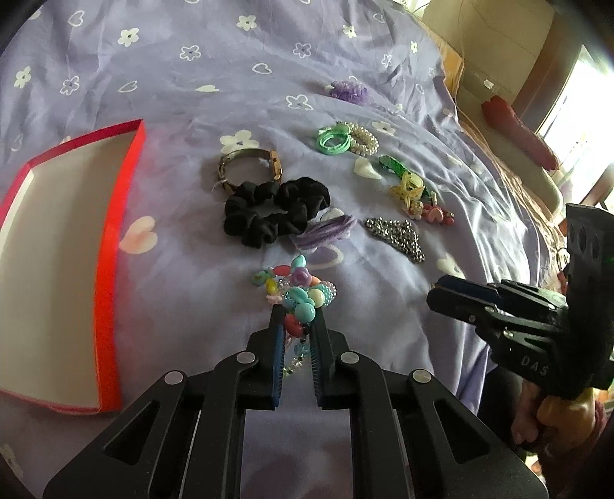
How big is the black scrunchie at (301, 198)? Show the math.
True span ≈ 7.2 cm
Edges: (225, 216), (321, 209)
Span in pixels = √((321 − 225)² + (216 − 209)²) = 96 px
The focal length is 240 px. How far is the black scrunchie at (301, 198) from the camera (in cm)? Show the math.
Depth = focal length × true span ÷ span in pixels = 240 × 7.2 ÷ 96 = 18.0 cm
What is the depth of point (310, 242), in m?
0.17
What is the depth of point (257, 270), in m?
0.16
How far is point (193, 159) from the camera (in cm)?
21.3
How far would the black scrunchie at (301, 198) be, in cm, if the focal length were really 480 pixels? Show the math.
Depth = focal length × true span ÷ span in pixels = 480 × 7.2 ÷ 96 = 36.0 cm
